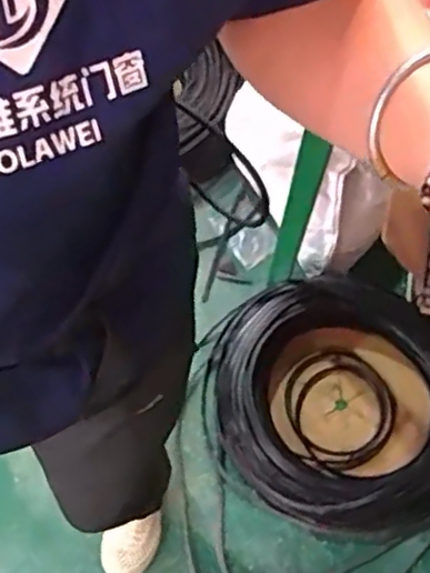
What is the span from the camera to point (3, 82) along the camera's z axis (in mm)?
193

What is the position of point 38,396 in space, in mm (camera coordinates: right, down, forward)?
(-103, 66, 407)

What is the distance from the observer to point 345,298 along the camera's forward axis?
128.9 cm

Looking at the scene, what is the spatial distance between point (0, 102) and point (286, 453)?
107.4cm

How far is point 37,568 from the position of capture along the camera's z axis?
3.759 feet

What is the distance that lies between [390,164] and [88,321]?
0.181 m

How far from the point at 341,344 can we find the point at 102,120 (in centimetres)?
110.5

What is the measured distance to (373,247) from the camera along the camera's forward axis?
128.4 cm

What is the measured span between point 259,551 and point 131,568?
222 millimetres

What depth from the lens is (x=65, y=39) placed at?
7.76 inches

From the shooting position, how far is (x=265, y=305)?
1.250 metres

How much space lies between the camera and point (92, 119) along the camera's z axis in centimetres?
21.2

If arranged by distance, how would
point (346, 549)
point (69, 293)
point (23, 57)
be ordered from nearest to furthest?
point (23, 57) < point (69, 293) < point (346, 549)

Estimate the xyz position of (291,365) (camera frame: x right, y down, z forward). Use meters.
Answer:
(0.142, 0.150, 1.268)

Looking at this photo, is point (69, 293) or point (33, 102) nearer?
point (33, 102)

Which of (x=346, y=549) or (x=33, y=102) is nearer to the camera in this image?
(x=33, y=102)

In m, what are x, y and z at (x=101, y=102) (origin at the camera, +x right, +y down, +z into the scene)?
(-0.033, -0.052, 0.212)

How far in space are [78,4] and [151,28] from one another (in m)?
0.025

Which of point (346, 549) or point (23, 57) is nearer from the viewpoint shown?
point (23, 57)

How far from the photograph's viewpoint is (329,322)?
128.9cm

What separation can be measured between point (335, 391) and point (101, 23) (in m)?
1.114

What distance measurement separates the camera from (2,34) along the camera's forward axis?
187 mm

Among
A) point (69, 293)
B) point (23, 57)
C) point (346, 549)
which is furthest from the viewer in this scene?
point (346, 549)
